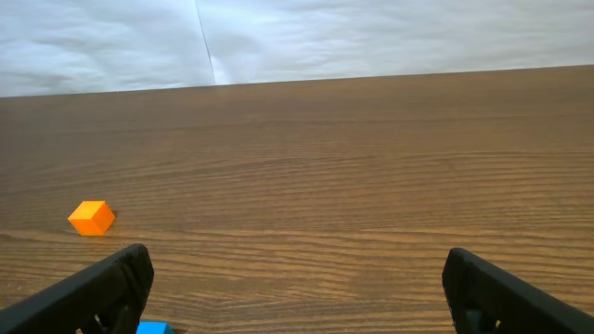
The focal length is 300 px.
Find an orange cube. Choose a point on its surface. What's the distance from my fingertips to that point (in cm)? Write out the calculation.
Where the fingertips would meet: at (296, 263), depth ≈ 9.9 cm
Orange cube: at (91, 218), depth ≈ 30.7 cm
Forward = object depth - fingertip depth = 30.7 - 9.9 = 20.8 cm
Right of the fingertips ≈ -20.8 cm
Down from the fingertips ≈ 1.9 cm
Total distance = sqrt(forward^2 + right^2 + down^2) = sqrt(20.8^2 + (-20.8)^2 + 1.9^2) = 29.5 cm
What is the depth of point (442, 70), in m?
0.576
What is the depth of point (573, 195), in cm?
30.7
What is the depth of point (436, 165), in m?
0.363
